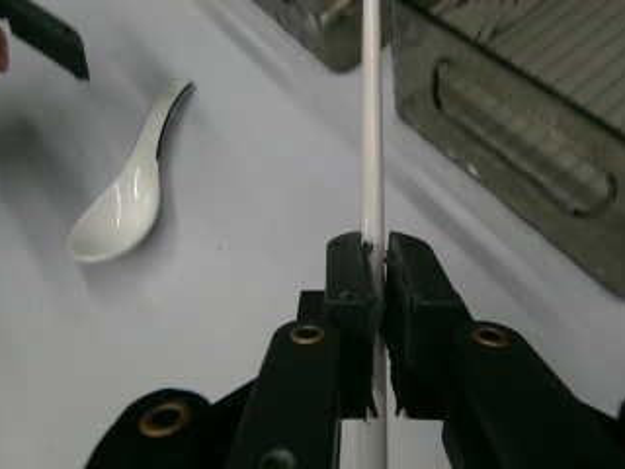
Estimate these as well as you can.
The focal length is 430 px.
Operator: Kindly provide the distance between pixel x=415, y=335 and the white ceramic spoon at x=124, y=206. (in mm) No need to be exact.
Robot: approx 218 millimeters
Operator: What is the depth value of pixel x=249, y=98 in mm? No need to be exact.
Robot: The camera is 266 millimeters from pixel x=249, y=98.
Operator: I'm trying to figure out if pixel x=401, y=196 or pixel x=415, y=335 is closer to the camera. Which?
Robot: The closer one is pixel x=415, y=335.
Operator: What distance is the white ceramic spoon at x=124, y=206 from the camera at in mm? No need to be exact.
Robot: Its depth is about 248 millimeters.
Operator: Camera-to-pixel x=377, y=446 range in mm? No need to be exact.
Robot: I'd estimate 84 millimeters.
